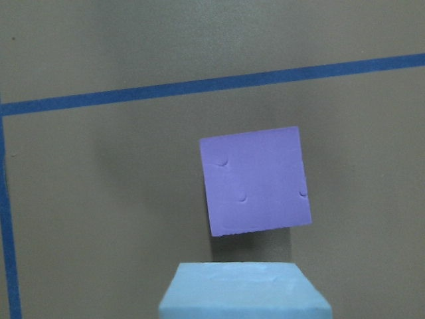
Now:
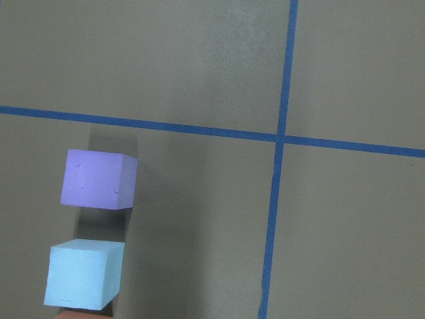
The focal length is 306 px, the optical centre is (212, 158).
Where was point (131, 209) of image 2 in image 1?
hidden
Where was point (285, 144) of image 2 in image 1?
out of view
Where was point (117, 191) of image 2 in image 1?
[305, 191]
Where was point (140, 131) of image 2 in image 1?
[271, 88]
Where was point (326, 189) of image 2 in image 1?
out of view
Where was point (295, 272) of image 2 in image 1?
out of view
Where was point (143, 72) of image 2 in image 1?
out of view
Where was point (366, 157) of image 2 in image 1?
out of view
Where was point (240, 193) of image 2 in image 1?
out of view
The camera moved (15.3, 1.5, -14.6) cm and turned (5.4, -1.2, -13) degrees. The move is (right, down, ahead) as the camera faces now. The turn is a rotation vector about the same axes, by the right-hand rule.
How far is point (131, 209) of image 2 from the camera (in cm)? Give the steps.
Match in image 1: hidden, so can't triangulate
Depth ≈ 38.3 cm
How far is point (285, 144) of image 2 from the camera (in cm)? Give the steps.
Match in image 1: out of view, so can't triangulate
Depth ≈ 38.6 cm
